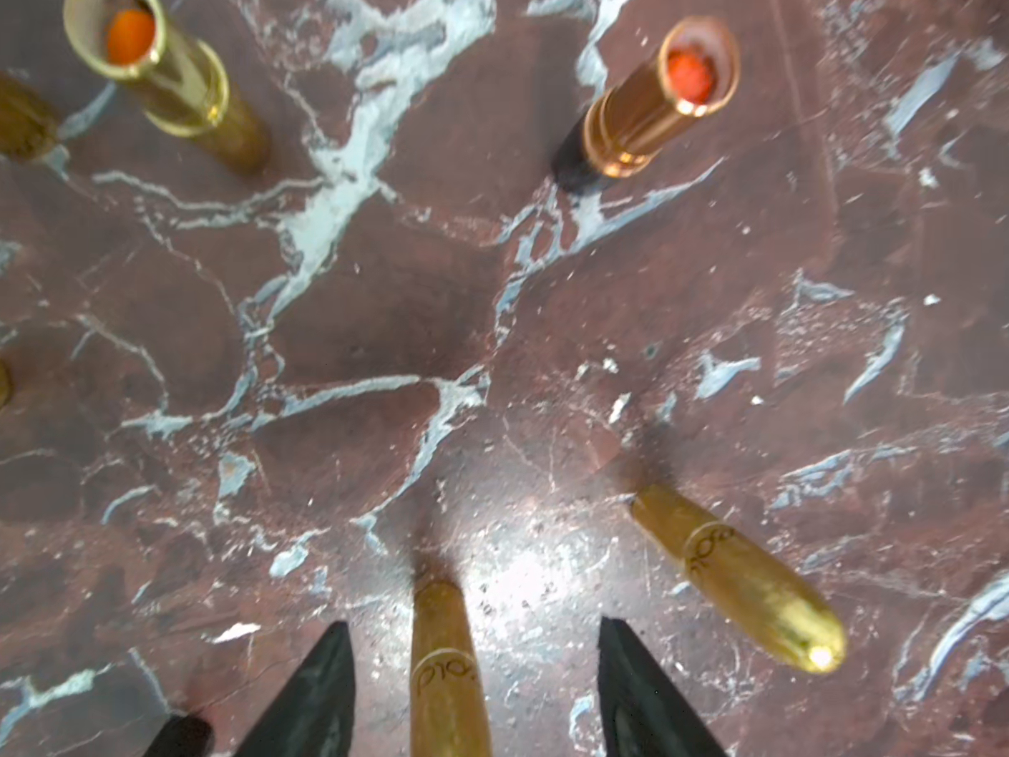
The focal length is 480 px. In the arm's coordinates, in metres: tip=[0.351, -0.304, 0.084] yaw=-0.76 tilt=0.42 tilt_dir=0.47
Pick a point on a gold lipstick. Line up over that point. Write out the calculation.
Gold lipstick: at (451, 690)
Spot straight below the gripper: (446, 513)
Error right in the picture: about -0.003 m
Error up in the picture: about -0.025 m
Picture right, in the arm's axes = (cos(yaw), sin(yaw)) = (cos(-0.76), sin(-0.76)) = (0.725, -0.689)
Picture up, in the arm's axes = (-sin(yaw), cos(yaw)) = (0.689, 0.725)
Move = error right * picture right + error up * picture up = -0.003 * (0.725, -0.689) + (-0.025) * (0.689, 0.725) = (-0.019, -0.016) m
Target = tip + move = (0.351, -0.304) + (-0.019, -0.016) = (0.332, -0.320) m
Length of the move = sqrt((-0.019)^2 + (-0.016)^2) = 0.025 m
Lined up before the move (within 0.02 m)? 0.025 >= 0.02, so no
